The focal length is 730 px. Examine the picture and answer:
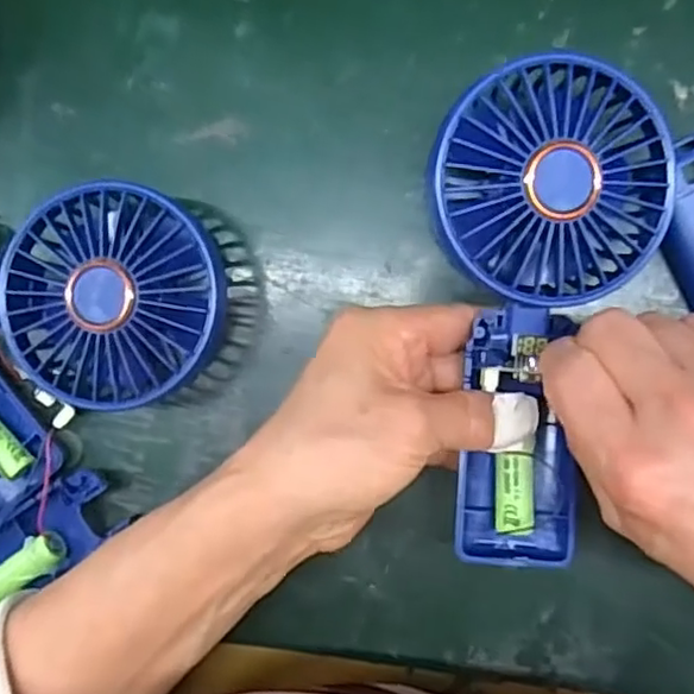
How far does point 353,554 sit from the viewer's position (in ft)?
1.029

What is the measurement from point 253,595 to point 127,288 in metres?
0.122

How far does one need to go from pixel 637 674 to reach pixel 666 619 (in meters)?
0.025

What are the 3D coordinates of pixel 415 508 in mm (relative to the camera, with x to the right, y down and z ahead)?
(29, 67, 311)

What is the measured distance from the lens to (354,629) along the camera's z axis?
1.033 feet

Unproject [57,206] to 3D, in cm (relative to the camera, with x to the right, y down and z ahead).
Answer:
(-11.1, -5.4, 28.1)

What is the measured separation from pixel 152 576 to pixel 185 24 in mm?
225

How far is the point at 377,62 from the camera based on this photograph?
1.004 feet

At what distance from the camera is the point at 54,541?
32.2 cm

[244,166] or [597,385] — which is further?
[244,166]

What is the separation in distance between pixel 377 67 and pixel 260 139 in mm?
58

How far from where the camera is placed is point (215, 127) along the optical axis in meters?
0.314

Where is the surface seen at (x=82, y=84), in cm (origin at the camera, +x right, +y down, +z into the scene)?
(-11.7, -11.6, 32.1)

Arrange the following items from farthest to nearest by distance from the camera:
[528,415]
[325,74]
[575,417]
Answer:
1. [325,74]
2. [528,415]
3. [575,417]

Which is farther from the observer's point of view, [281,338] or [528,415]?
[281,338]

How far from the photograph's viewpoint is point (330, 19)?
1.005 ft

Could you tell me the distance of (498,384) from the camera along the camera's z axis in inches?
10.74

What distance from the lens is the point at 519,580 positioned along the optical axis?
1.003ft

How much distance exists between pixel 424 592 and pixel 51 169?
0.808 feet

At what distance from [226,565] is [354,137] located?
17.8cm

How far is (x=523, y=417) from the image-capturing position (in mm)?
263

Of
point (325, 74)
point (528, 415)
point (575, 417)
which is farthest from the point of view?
point (325, 74)

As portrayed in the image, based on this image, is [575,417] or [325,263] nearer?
[575,417]
